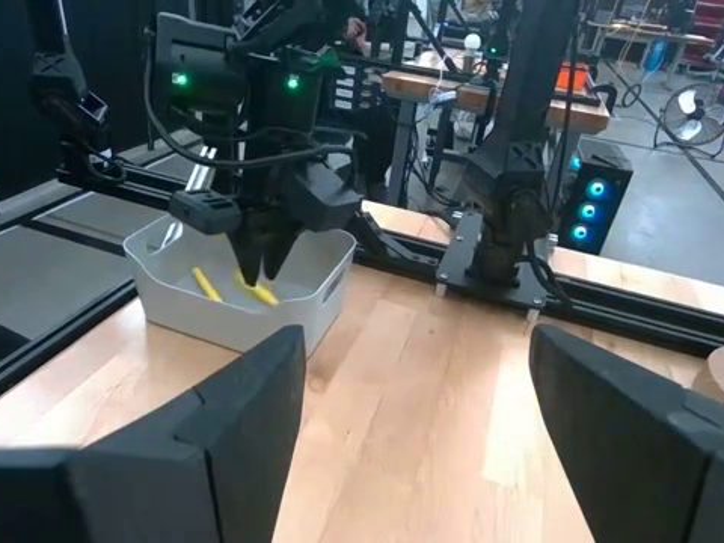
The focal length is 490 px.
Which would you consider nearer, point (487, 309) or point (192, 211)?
point (192, 211)

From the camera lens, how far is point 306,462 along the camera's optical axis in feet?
1.275

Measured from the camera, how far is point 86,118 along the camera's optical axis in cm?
66.9

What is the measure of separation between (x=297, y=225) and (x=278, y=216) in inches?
0.91

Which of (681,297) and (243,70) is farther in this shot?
(681,297)

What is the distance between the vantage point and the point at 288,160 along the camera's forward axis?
39.6 cm

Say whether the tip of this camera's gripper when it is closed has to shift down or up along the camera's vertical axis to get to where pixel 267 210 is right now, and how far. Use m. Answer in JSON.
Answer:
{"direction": "up", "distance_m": 0.071}

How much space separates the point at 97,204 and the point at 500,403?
2.758 m

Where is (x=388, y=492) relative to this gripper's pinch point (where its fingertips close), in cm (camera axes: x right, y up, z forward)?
(1.0, -15.0, 26.4)

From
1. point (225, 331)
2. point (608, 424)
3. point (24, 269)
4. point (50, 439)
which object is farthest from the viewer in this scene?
point (24, 269)

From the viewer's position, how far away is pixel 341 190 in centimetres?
42.4

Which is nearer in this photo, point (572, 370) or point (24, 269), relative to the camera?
point (572, 370)

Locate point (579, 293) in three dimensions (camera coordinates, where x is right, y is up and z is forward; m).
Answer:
(0.285, -0.028, 0.641)

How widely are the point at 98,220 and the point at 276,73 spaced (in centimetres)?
249.5

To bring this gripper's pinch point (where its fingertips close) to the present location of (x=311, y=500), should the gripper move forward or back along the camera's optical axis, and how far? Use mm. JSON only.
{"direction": "forward", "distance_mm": 250}

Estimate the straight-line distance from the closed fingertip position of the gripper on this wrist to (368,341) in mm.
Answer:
427

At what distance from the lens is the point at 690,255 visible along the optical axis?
8.788ft

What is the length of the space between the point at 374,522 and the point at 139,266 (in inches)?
12.32

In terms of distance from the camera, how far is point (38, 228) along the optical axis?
7.732ft

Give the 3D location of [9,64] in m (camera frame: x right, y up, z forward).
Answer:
(-1.673, 0.986, 2.296)

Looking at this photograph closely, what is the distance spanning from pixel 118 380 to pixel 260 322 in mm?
136

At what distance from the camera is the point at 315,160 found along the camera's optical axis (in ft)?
1.396

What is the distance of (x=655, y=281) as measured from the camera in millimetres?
716

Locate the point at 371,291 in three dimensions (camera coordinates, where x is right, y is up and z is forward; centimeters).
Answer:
(1.2, -2.5, 61.6)

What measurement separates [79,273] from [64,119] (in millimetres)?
1616

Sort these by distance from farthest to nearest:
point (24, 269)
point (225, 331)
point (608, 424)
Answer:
point (24, 269) → point (225, 331) → point (608, 424)

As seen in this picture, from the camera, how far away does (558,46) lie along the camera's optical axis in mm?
459
